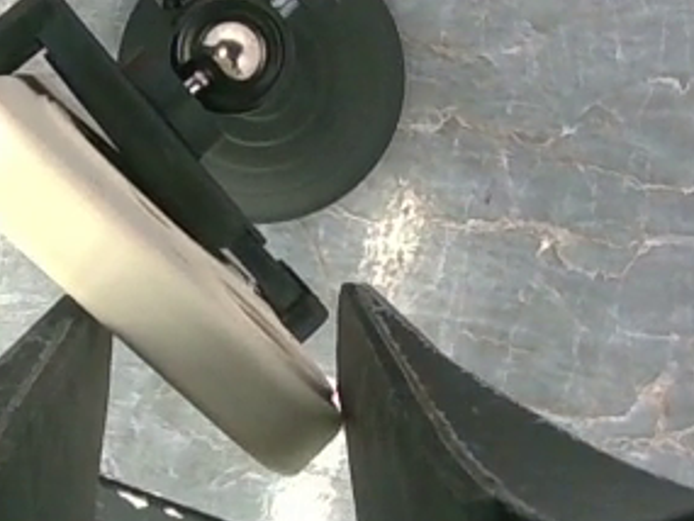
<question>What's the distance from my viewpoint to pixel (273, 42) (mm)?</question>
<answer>Somewhere near 205 millimeters.</answer>
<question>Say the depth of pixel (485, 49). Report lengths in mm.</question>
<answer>Depth: 376 millimeters.</answer>
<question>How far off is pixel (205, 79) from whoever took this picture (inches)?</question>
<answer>About 8 inches from the camera.</answer>
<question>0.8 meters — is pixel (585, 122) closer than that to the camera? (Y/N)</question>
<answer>Y</answer>
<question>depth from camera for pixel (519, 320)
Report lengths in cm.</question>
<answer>Around 39 centimeters.</answer>
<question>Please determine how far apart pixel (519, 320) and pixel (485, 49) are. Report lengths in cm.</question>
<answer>Straight line: 11 centimeters.</answer>
